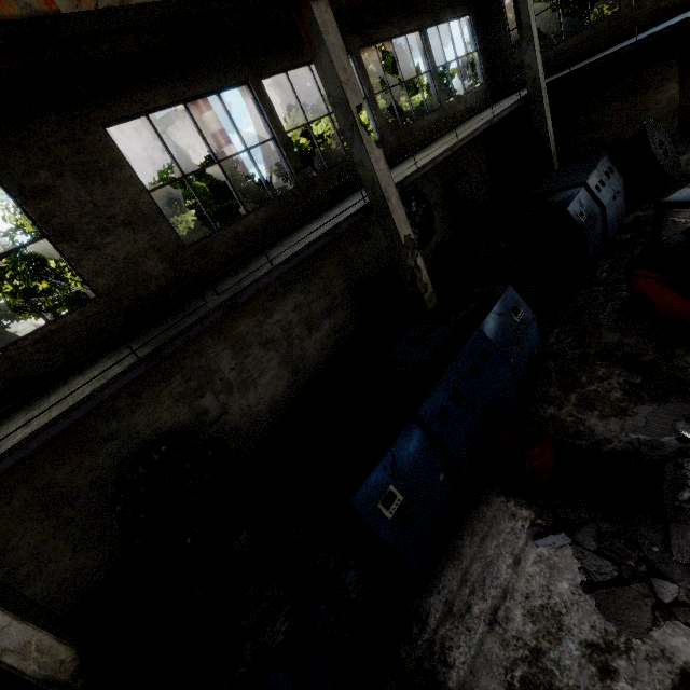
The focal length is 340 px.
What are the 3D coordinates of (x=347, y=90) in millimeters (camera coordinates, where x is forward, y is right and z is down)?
(6695, 52, -4948)

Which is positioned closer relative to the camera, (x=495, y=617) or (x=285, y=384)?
(x=495, y=617)

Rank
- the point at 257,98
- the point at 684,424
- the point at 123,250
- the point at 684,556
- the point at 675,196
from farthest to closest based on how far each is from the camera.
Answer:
the point at 257,98, the point at 123,250, the point at 675,196, the point at 684,424, the point at 684,556

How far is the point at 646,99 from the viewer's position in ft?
43.9

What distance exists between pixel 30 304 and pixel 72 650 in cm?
539

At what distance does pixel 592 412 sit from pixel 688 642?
10.1 feet

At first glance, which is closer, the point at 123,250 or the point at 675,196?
the point at 675,196

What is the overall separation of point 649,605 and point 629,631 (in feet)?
1.19

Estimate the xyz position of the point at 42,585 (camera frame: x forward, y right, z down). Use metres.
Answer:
(6.46, -5.67, 4.52)

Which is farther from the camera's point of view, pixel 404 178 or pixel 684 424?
pixel 404 178

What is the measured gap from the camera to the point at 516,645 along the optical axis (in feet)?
12.6

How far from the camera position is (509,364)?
19.6 ft

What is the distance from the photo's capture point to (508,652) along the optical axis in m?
3.83

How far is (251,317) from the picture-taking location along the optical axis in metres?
8.88

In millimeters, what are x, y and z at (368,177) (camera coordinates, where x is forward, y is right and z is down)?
(7512, 505, -3650)

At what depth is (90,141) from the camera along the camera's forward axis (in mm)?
6527

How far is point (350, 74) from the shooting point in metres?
6.73

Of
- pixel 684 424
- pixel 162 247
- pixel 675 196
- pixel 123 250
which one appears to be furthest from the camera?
pixel 162 247

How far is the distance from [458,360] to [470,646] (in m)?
3.60

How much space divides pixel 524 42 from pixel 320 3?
9.95m

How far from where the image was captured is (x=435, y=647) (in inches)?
163

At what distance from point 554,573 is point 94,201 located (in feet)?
31.3

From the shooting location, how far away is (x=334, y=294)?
34.9 ft
